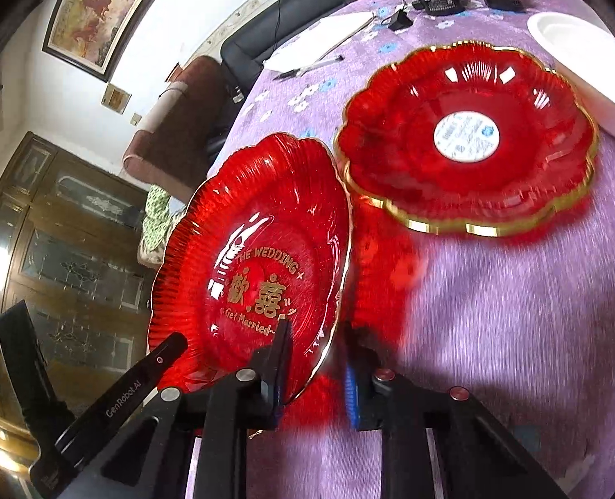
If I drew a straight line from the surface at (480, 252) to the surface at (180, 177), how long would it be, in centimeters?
129.4cm.
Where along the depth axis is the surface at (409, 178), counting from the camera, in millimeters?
130mm.
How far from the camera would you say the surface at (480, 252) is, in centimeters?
10.0cm.
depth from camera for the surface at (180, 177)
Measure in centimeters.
111.4cm.
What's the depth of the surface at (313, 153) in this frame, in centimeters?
14.7cm.
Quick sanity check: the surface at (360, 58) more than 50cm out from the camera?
No.
